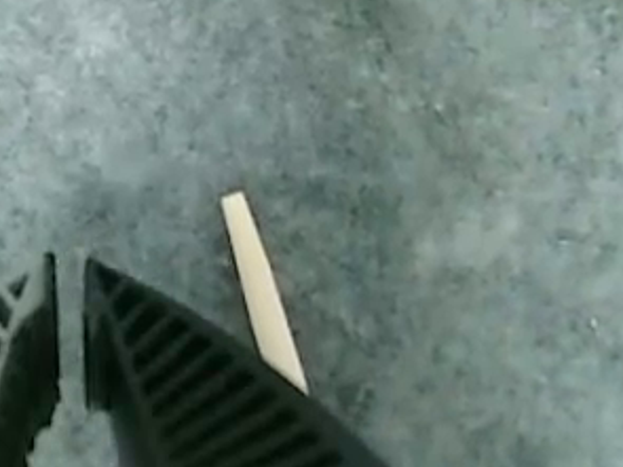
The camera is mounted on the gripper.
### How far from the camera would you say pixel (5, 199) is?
16.4 cm

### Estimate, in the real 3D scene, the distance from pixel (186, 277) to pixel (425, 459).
5.3 cm

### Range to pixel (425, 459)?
18.2 cm

